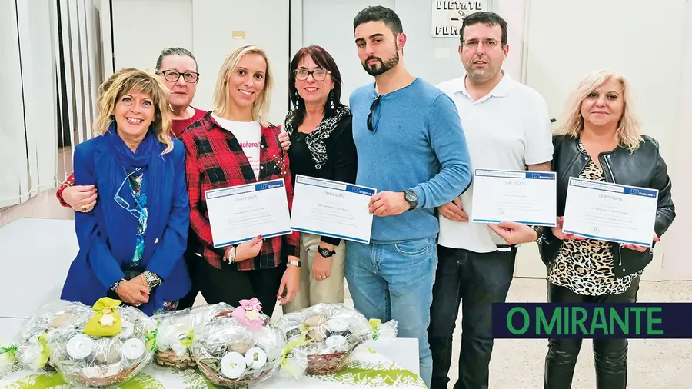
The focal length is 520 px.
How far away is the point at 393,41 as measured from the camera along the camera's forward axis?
1.84 meters

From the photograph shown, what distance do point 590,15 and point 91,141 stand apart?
373 cm

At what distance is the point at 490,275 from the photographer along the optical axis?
2.07 meters

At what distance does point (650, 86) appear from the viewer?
402 cm

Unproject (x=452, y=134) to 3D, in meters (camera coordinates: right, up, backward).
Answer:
(0.37, 0.21, -1.82)

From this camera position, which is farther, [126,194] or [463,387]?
[463,387]

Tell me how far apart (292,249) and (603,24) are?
333 centimetres

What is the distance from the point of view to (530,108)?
2014 mm

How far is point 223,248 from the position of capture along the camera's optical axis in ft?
5.94

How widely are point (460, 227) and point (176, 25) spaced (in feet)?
10.6

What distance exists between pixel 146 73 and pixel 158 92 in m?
0.07

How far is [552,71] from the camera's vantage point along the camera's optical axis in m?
4.05

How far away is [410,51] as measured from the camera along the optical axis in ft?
13.6

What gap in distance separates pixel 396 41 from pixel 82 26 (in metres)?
2.97

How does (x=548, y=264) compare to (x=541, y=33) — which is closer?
(x=548, y=264)

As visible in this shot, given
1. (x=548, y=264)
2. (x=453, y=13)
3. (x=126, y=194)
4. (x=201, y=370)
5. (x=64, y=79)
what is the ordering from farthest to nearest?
(x=453, y=13), (x=64, y=79), (x=548, y=264), (x=126, y=194), (x=201, y=370)

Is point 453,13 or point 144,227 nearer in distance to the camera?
point 144,227

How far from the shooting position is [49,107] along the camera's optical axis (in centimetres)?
317

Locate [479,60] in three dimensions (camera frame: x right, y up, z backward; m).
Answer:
(0.52, 0.53, -2.02)

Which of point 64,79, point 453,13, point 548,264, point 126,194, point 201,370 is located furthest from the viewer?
point 453,13

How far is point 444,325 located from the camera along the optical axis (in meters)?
2.16

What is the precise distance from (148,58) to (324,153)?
296 centimetres

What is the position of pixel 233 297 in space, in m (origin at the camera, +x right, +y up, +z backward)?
(-0.41, -0.37, -1.88)
